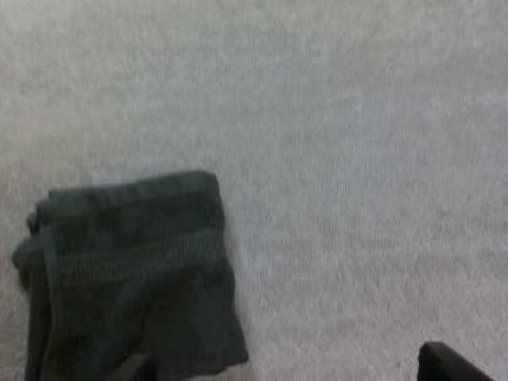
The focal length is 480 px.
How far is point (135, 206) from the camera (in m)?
0.343
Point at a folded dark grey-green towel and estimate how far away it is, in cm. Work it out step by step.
Position in the image: (136, 269)
Endpoints: (29, 297), (232, 269)
Size in the image = √((232 − 29)² + (297 − 269)²) = 205 px
True size ≈ 13.5 cm
Distance from the camera = focal length × true size ÷ size in the image = 480 × 13.5 ÷ 205 = 31.6 cm
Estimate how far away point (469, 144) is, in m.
0.395
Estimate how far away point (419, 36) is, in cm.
41.5
